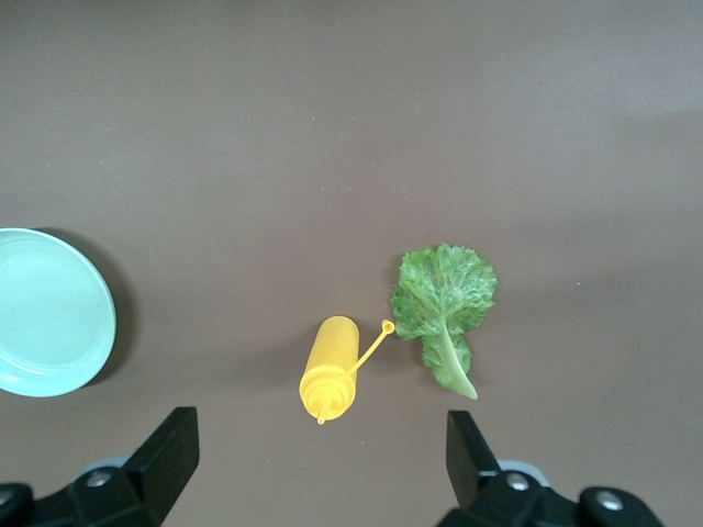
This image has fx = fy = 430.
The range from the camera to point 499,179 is 45 cm.
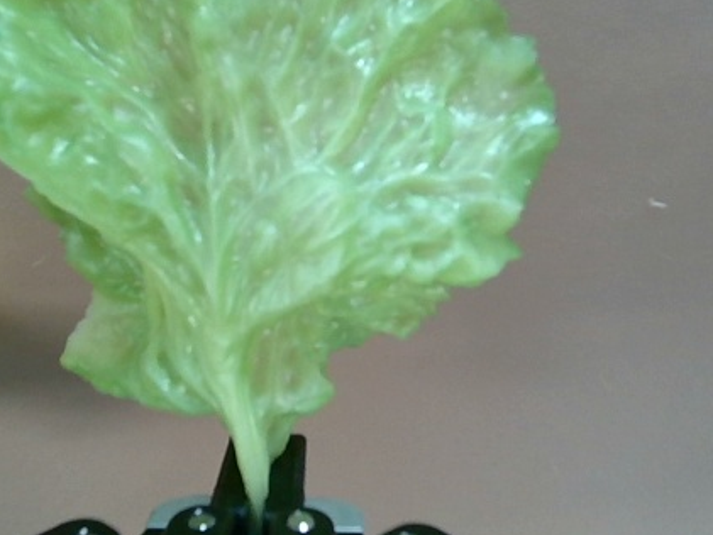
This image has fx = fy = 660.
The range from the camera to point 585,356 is 26 cm.
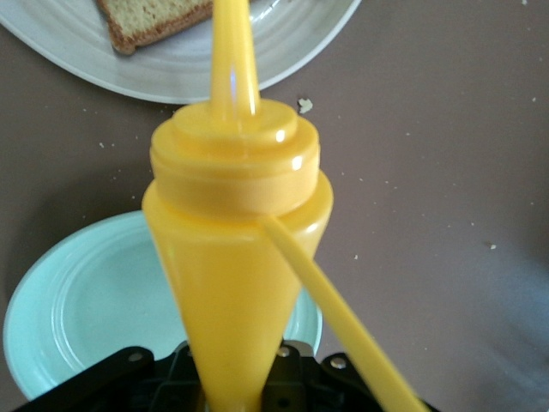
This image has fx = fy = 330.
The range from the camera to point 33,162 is 19 cm.
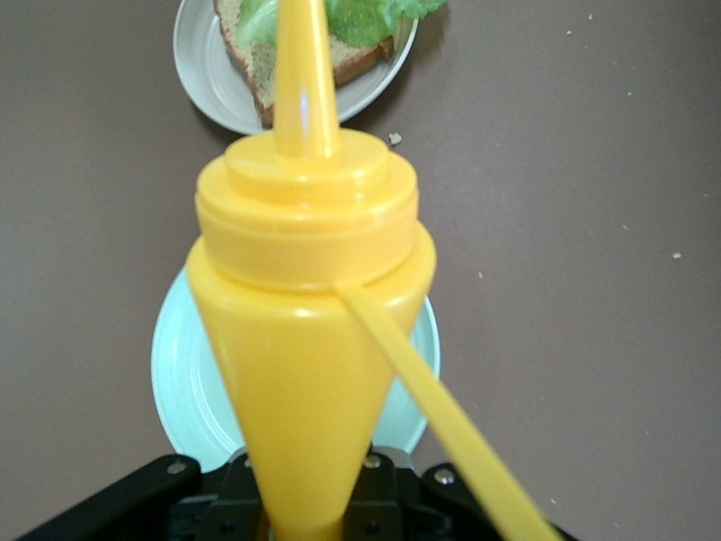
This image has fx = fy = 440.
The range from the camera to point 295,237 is 7 cm.
